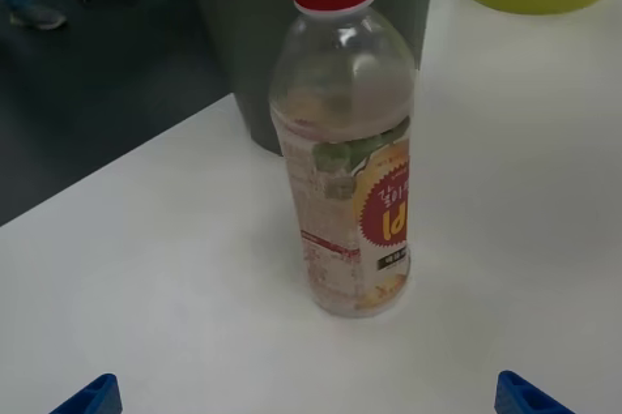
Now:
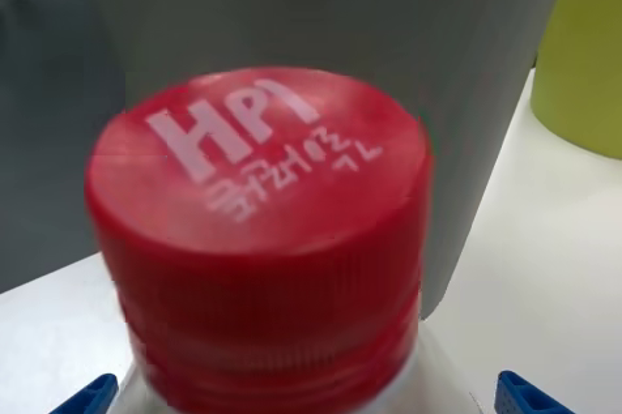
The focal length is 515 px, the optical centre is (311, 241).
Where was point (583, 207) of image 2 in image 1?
[503, 48]
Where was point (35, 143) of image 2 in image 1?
[22, 116]
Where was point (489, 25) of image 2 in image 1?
out of view
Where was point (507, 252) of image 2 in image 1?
[451, 84]
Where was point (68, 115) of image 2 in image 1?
[47, 86]
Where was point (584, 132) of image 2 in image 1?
out of view
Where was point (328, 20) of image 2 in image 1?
out of view
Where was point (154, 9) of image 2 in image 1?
out of view
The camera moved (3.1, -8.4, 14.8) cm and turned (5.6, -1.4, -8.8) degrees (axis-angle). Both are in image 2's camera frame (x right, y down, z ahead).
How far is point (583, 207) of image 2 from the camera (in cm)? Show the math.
Match in image 1: (503, 48)
Lens distortion: small
Corrected for the turn = (503, 48) rotated by (-5.6, 1.4, 8.8) degrees = (535, 133)
Shift in y = 133 - 207 = -74 px
Pixels from centre = 133 - 241 = -108 px
Depth = (focal length * move down - pixels from centre * move ahead) / shift = (515 * (-8.4) - (-108) * 14.8) / (-74) = (-4326 - (-1598.4)) / (-74) = -2727.6 / (-74) = 36.9 cm
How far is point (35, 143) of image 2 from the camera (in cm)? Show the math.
Match in image 1: (22, 116)
Lens distortion: small
Corrected for the turn = (22, 116) rotated by (-5.6, 1.4, 8.8) degrees = (62, 129)
Shift in x = 62 - 35 = 27 px
Pixels from centre = 62 - 311 = -249 px
Depth = (focal length * move right - pixels from centre * move ahead) / shift = (515 * 3.1 - (-249) * 14.8) / 27 = (1596.5 - (-3685.2)) / 27 = 5281.7 / 27 = 195.6 cm
